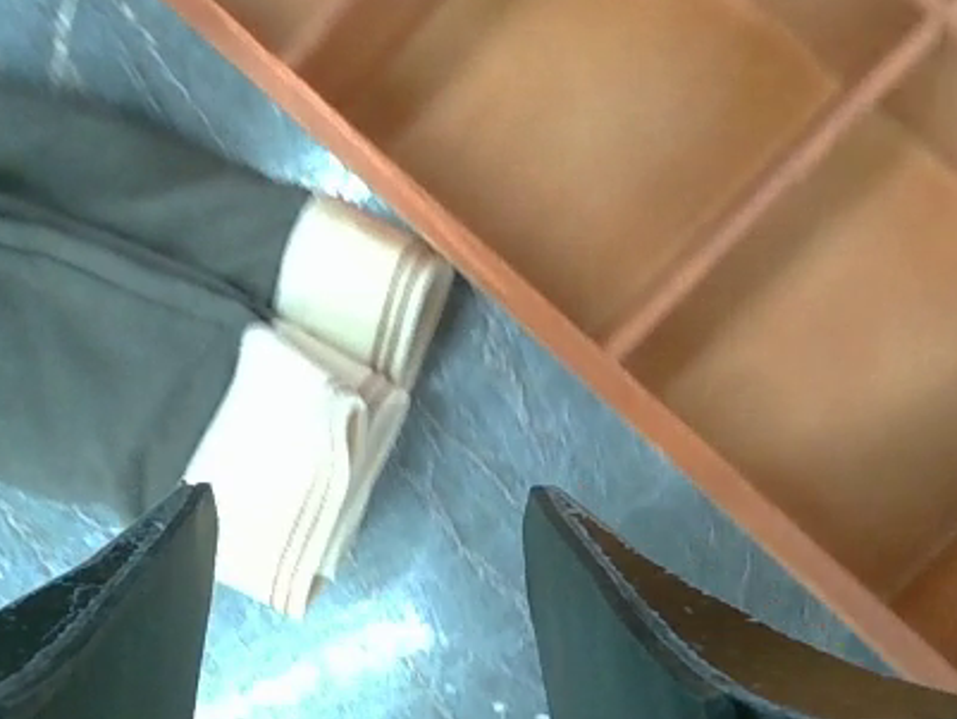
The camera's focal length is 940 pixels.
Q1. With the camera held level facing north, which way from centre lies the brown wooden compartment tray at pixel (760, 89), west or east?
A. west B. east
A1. B. east

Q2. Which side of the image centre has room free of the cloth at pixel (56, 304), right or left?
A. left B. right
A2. B. right

